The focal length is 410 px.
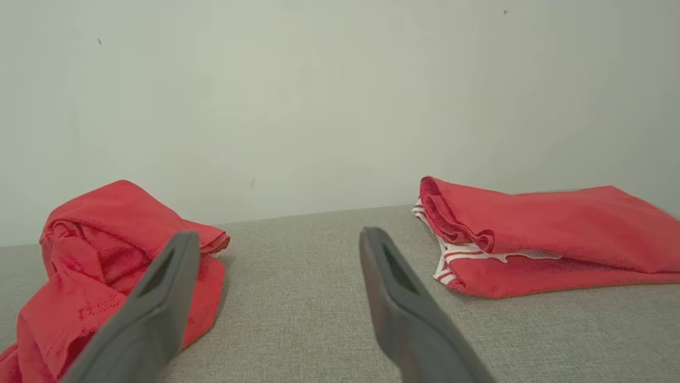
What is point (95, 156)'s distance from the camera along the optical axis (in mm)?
623

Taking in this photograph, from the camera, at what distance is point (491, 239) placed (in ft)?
1.013

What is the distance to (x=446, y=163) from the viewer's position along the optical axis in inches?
25.44

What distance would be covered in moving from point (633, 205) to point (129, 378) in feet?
1.458

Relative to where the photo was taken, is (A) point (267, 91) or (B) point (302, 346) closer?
(B) point (302, 346)

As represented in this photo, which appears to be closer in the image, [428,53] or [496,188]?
[428,53]

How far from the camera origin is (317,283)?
0.338 meters

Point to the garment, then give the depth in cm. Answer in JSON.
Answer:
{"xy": [95, 290], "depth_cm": 23.1}

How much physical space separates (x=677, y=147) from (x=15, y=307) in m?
0.878

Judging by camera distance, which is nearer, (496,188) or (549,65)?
(549,65)

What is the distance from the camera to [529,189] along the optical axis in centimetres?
66.2

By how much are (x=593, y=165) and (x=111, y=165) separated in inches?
29.77

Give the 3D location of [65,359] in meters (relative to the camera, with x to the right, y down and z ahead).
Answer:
(-0.150, 0.091, 0.195)

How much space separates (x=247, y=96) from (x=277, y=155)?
0.320 feet

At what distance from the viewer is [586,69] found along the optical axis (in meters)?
0.609

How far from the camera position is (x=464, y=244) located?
0.355 metres

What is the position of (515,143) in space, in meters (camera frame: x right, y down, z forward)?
(0.259, -0.070, 0.640)

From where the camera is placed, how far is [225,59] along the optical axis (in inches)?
23.11
